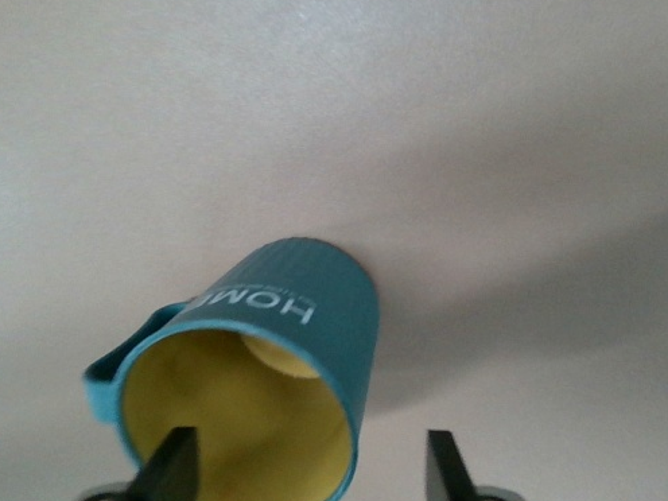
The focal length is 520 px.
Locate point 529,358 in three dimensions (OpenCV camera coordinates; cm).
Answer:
(9.3, 5.2, 24.4)

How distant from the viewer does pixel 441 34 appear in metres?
0.21

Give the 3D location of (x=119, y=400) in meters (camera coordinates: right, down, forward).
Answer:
(-0.071, 0.050, 0.174)

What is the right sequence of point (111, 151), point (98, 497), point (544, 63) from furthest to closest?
1. point (111, 151)
2. point (544, 63)
3. point (98, 497)

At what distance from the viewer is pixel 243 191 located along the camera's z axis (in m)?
0.25

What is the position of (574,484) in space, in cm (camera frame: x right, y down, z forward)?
(12.4, 12.0, 26.0)

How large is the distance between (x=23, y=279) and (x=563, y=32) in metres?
0.29

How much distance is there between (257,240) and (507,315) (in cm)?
12.3

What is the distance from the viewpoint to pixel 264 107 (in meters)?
0.23

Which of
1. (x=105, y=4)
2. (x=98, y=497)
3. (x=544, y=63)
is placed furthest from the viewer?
(x=105, y=4)

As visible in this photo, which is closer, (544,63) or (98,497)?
(98,497)

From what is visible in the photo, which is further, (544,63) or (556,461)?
(556,461)

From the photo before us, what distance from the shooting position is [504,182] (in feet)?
0.73

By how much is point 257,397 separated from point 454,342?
9.7 centimetres

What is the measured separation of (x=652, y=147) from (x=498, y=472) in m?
0.17

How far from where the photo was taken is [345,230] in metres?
0.24

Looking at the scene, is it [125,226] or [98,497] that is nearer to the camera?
[98,497]

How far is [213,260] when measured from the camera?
26.1 cm

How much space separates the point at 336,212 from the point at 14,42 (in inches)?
6.64

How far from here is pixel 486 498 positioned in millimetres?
111

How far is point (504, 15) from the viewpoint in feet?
0.66

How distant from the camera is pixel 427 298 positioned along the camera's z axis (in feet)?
0.80
